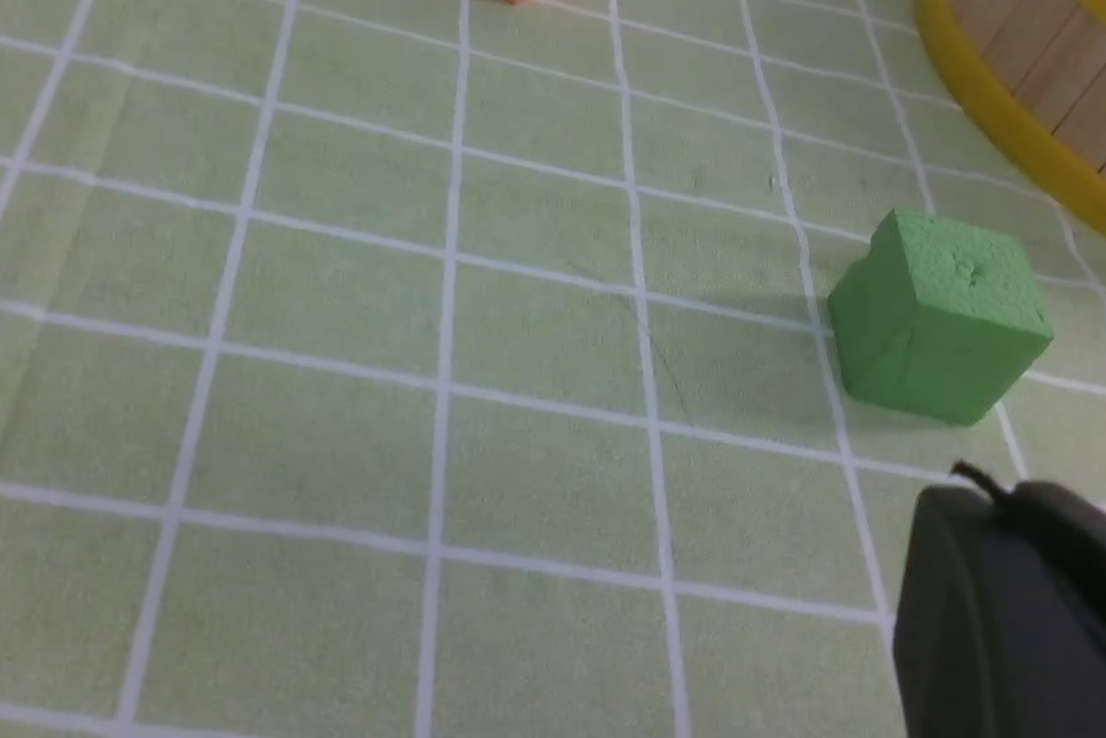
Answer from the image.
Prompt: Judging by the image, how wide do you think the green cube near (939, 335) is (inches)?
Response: 2.0 in

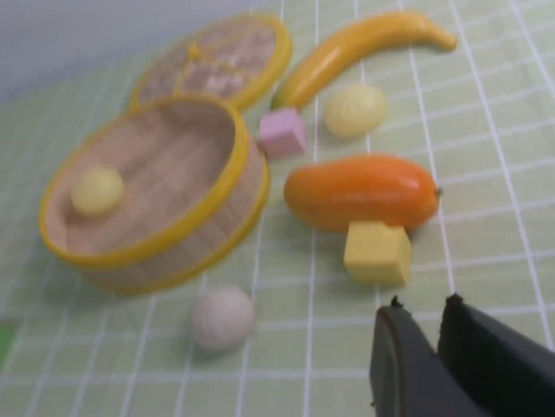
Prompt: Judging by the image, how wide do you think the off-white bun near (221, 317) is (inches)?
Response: 1.9 in

